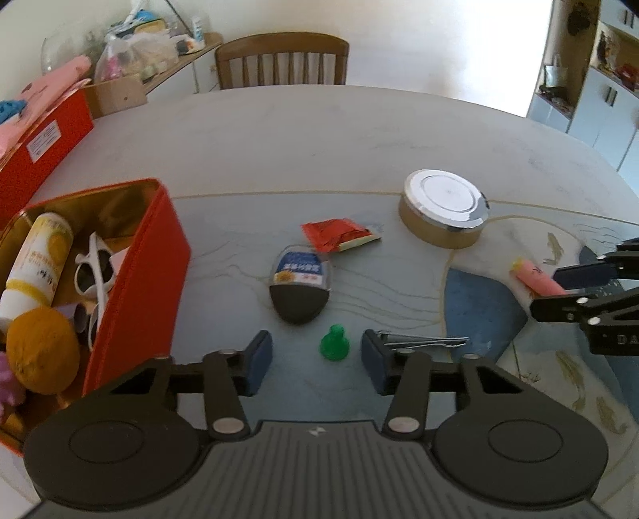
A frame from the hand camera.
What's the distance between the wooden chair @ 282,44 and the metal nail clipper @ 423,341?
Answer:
~1037 mm.
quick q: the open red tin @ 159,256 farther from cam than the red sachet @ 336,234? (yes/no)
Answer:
No.
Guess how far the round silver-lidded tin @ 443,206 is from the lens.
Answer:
~213 mm.
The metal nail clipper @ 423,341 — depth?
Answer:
~168 mm.
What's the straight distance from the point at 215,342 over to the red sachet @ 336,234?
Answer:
~104 mm.
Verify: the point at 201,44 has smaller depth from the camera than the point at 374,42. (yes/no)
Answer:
Yes.
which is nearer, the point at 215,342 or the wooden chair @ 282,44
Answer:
The point at 215,342.
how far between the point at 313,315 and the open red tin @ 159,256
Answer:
~100 mm.
